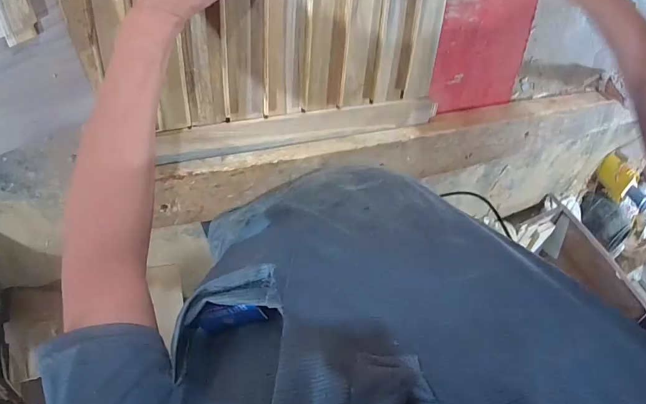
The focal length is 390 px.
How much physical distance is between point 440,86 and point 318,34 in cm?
24.2

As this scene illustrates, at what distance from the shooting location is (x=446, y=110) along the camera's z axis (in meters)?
0.617

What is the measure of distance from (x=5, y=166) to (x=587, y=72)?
6.088 ft

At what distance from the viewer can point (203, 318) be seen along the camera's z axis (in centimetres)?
26.5

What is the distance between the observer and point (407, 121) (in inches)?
22.89

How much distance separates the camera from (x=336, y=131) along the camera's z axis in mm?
549

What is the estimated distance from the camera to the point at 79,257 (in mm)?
257

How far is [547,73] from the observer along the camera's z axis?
65.8 centimetres

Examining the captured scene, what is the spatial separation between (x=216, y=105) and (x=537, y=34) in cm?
57.3

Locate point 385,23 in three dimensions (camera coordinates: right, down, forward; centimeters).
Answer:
(8.3, -22.8, 45.6)

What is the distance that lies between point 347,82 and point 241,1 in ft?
0.604

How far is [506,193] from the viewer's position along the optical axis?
2.381m

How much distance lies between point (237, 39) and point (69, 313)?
34.2 cm

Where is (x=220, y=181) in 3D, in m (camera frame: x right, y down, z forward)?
(-0.138, -0.026, 0.508)

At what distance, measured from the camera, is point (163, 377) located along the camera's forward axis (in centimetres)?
22.6

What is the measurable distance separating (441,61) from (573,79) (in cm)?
41.9

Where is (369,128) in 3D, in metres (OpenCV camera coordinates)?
(0.071, -0.109, 0.568)

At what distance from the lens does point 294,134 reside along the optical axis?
52.6cm
